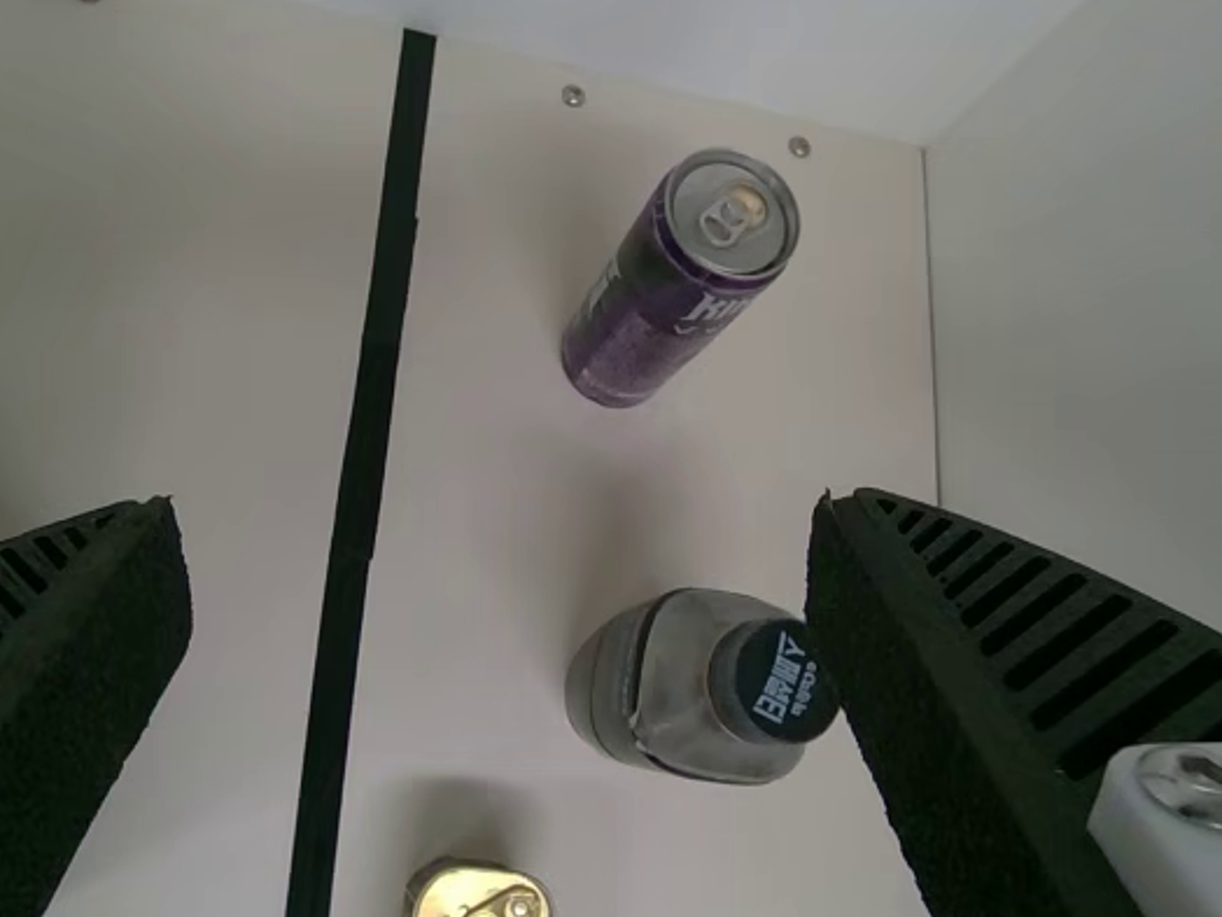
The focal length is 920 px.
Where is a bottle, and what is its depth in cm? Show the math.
Location: (705, 684)
Edge pixels: (683, 776), (725, 592)
Apparent size = sqrt((725 - 683)**2 + (776 - 592)**2) = 189 px
Real size ~ 6.5 cm
Distance from the camera = focal length * real size / apparent size = 920 * 6.5 / 189 = 31.6 cm
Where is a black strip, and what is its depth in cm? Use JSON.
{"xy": [357, 514], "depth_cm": 42.8}
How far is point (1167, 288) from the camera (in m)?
0.39
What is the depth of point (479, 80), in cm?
50.4
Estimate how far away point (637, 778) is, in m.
0.43
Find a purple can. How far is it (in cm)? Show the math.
Location: (714, 234)
Edge pixels: (629, 234), (723, 328)
Apparent size = sqrt((723 - 629)**2 + (328 - 234)**2) = 133 px
Real size ~ 5.3 cm
Distance from the camera = focal length * real size / apparent size = 920 * 5.3 / 133 = 36.7 cm
